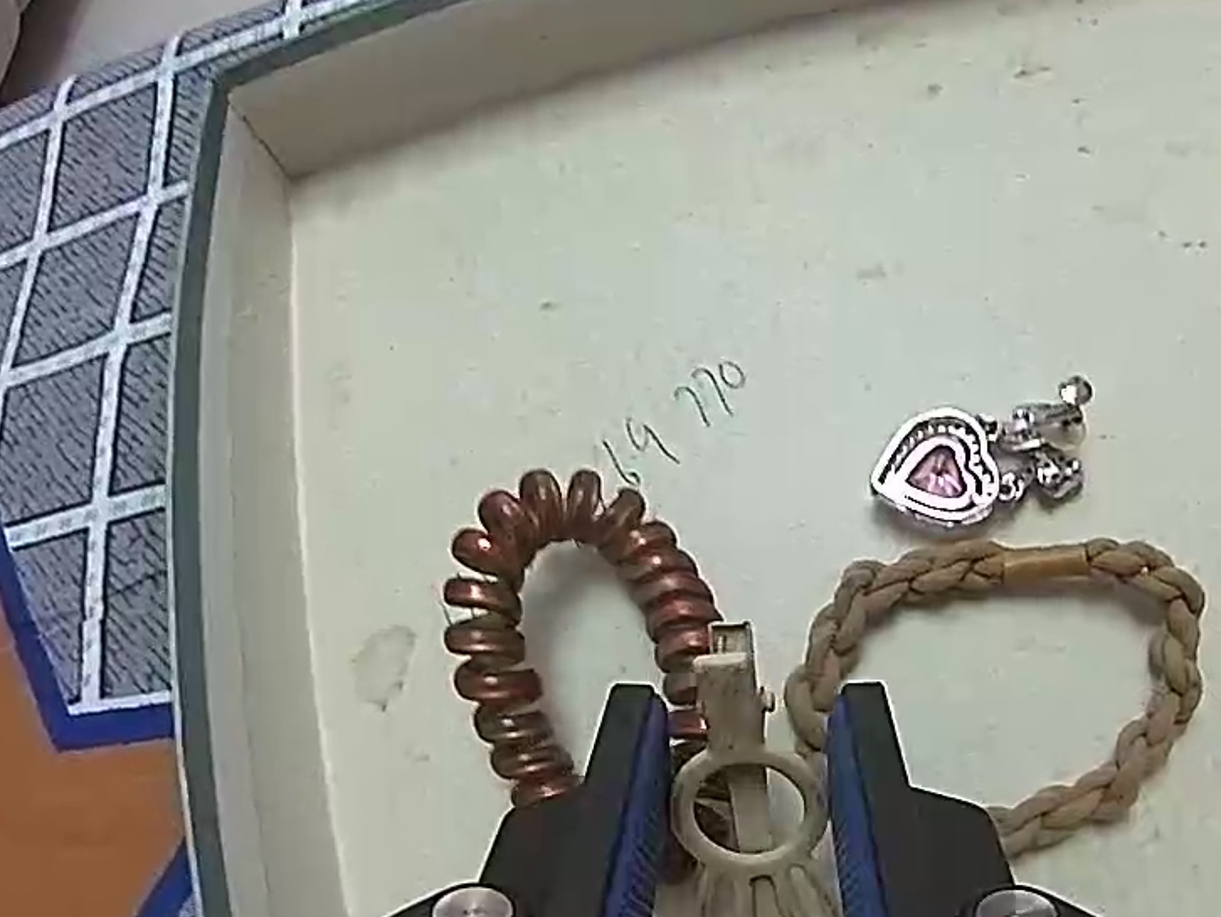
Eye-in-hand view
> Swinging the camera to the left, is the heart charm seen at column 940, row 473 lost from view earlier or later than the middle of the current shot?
earlier
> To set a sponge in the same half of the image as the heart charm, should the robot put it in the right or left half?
right
